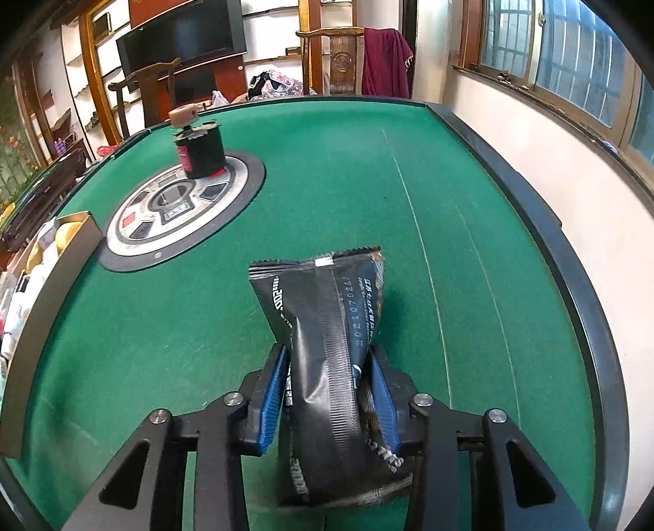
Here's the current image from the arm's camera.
(1) In the actual world, the point at (207, 104) is how far from the green table seen at (371, 184)?
(A) 130.8 centimeters
(B) 71.9 centimeters
(C) 237.9 centimeters
Solution: C
(2) how far away is the black snack packet seen at (329, 330) from the camera in this shot
(A) 5.0 centimeters
(B) 10.2 centimeters
(C) 2.5 centimeters
(D) 1.2 centimeters
Solution: B
(3) Which one is closer to the lens, the green table seen at (371, 184) or the point at (207, 104), in this image?
(A) the point at (207, 104)
(B) the green table seen at (371, 184)
Solution: B
